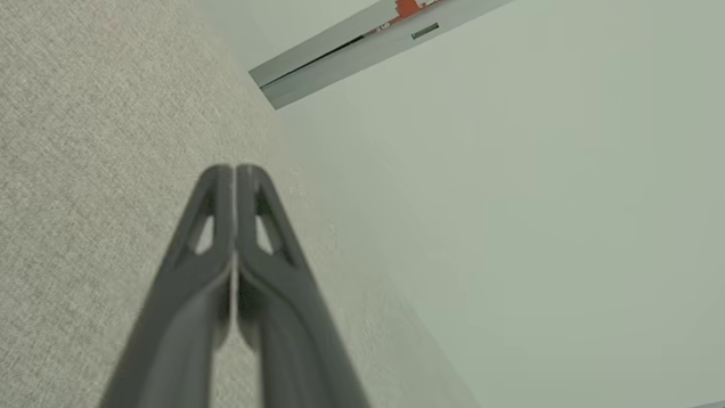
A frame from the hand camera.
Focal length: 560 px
1. Could you estimate how far the spot at pixel (53, 317) is from the camera?
18.0 cm
2. in the picture how much farther away the spot at pixel (717, 221) is than the spot at pixel (73, 97)
73.6 cm
3. Need to know the nearer one: the spot at pixel (78, 221) or the spot at pixel (457, 94).
the spot at pixel (78, 221)
4. Give the depth of the spot at pixel (135, 153) relative to the camera.
24.9 cm
